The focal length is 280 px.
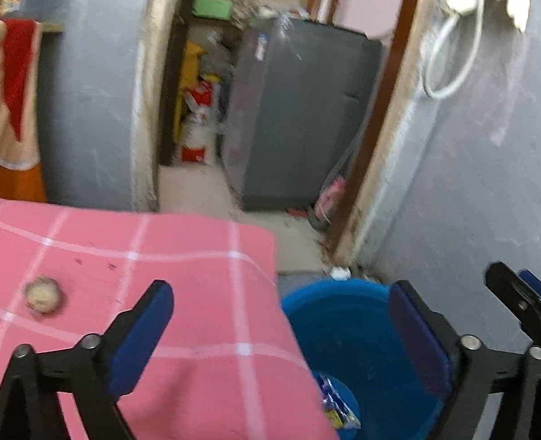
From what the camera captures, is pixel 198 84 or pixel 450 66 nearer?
pixel 450 66

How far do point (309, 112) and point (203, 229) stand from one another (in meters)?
0.87

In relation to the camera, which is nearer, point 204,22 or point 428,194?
point 428,194

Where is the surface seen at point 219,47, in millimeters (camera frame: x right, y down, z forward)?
(-285, -929, 1273)

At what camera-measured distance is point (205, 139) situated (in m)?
1.48

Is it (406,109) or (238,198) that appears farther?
(238,198)

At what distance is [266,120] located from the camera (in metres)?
0.99

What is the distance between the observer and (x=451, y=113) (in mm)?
642

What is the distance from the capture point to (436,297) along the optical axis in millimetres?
697

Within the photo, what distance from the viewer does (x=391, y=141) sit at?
752 mm

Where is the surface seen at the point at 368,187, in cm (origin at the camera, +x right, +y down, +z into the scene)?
(32.0, -10.3, 86.0)

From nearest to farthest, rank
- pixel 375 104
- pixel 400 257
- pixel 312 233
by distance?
pixel 375 104 < pixel 400 257 < pixel 312 233

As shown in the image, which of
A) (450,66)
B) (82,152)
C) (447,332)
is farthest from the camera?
(450,66)

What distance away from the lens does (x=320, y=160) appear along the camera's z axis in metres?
1.16

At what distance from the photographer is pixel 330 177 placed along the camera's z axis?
1195 mm

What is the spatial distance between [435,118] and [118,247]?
0.88m

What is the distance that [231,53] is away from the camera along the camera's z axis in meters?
1.26

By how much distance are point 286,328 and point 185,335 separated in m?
0.09

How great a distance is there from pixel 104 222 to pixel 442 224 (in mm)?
812

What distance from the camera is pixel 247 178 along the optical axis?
3.665 feet

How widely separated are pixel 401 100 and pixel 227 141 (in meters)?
0.91

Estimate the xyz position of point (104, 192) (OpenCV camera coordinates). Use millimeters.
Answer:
(-435, -68, 630)

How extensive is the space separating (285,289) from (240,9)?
5.158 ft
